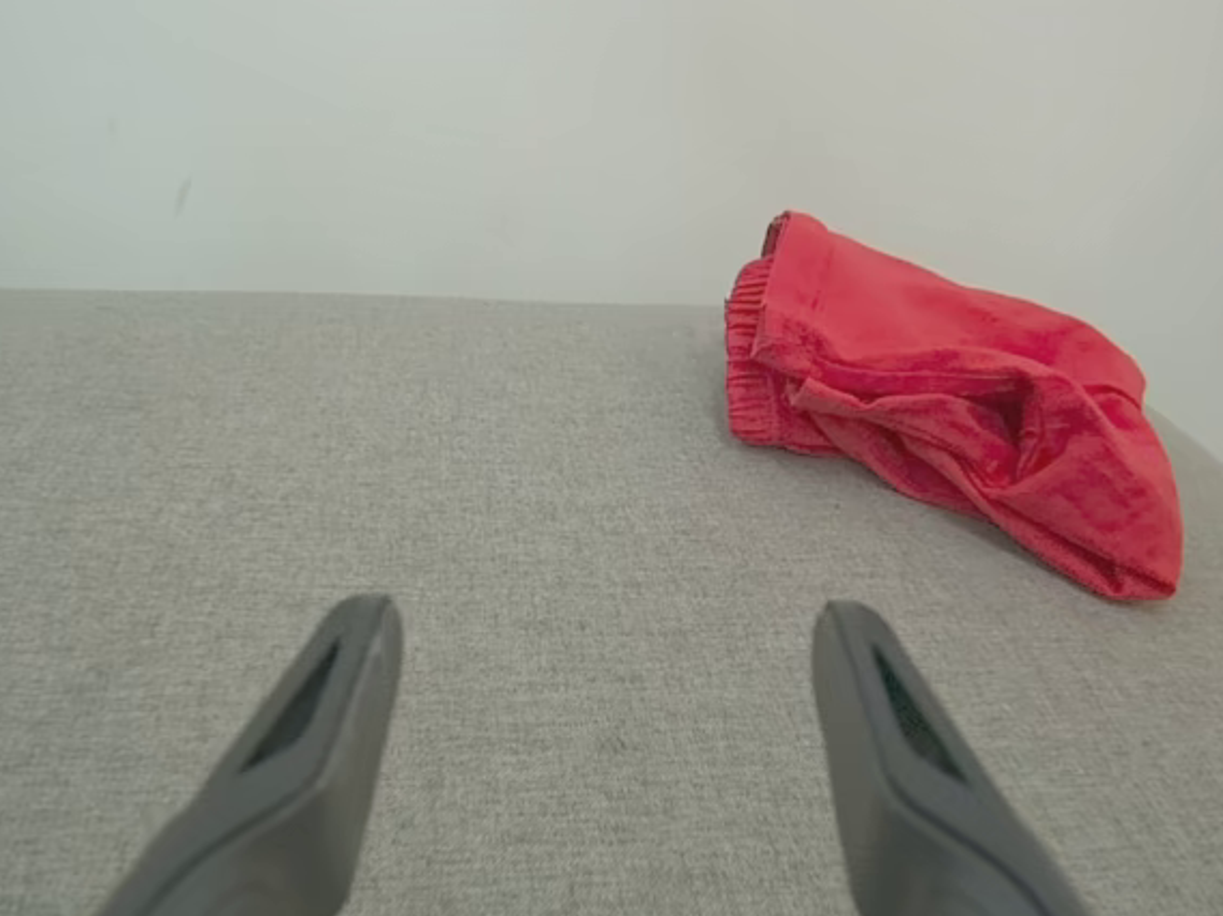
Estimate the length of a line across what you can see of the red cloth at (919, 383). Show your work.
Physical size ~ 15.1 cm
Edge pixels: (729, 302), (1177, 495)
Size in the image = sqrt((1177 - 729)**2 + (495 - 302)**2) = 488 px
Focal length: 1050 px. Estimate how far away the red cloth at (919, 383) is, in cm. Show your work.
Distance from the camera = focal length * physical size / size in the image = 1050 * 15.1 / 488 = 32.5 cm
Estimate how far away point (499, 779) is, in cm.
22.2
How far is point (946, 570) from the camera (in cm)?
30.3
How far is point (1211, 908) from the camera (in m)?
0.219
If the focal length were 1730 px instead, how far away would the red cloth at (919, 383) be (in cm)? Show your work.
Distance from the camera = focal length * physical size / size in the image = 1730 * 15.1 / 488 = 53.5 cm
